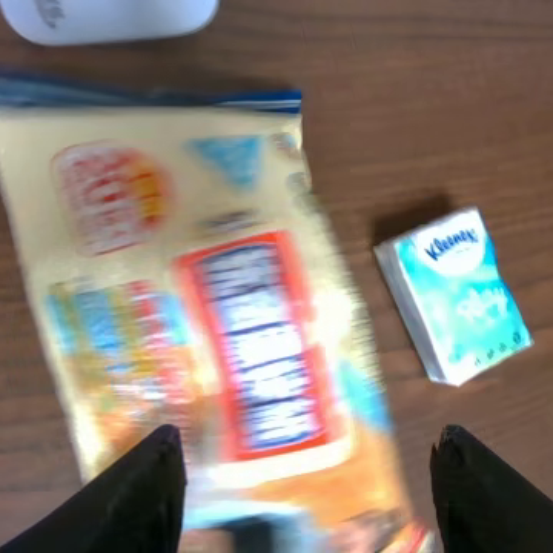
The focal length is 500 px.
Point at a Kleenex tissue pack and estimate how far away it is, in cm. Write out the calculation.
Position in the image: (460, 312)
Endpoints: (424, 227), (485, 367)
Apparent size = sqrt((485 - 424)^2 + (367 - 227)^2) = 153 px
Actual size: about 7.2 cm
Depth = focal length * actual size / apparent size = 500 * 7.2 / 153 = 23.5 cm
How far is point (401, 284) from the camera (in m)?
0.23
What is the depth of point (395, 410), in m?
0.25
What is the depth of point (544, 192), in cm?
29.8
